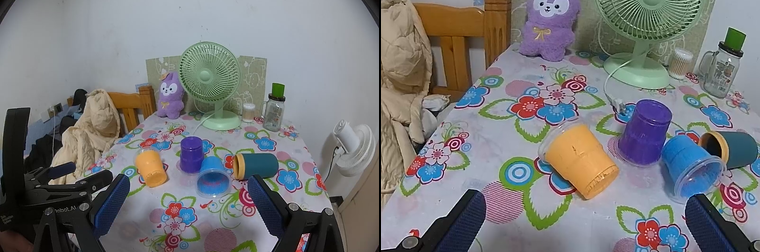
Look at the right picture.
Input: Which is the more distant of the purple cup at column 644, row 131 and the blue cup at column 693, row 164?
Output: the purple cup
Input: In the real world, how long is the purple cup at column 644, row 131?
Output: 95 mm
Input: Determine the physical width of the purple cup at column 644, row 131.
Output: 59 mm
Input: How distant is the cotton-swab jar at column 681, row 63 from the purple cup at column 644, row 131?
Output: 379 mm
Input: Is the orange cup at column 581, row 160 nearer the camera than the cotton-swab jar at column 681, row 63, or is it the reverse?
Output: the orange cup
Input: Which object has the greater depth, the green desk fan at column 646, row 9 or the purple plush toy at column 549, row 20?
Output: the purple plush toy
